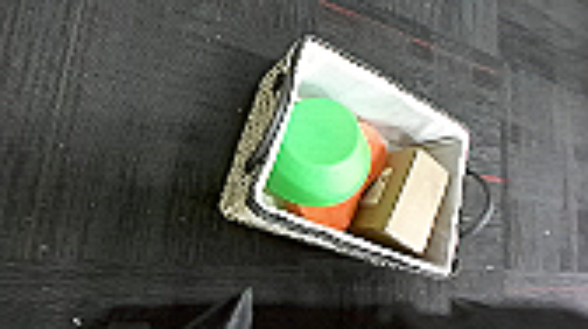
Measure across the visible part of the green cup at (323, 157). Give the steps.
Physical span ≈ 16.9 cm
Endpoints: (308, 203), (342, 107)
Apparent span = √((342 - 308)² + (203 - 107)²) = 102 px
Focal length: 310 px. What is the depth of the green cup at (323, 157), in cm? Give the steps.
Depth = focal length · physical span / apparent span = 310 · 16.9 / 102 = 51.4 cm
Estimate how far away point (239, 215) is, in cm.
48.7
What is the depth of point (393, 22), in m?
0.783
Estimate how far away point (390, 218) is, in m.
0.523
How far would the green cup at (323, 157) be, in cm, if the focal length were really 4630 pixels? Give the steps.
Depth = focal length · physical span / apparent span = 4630 · 16.9 / 102 = 767.1 cm
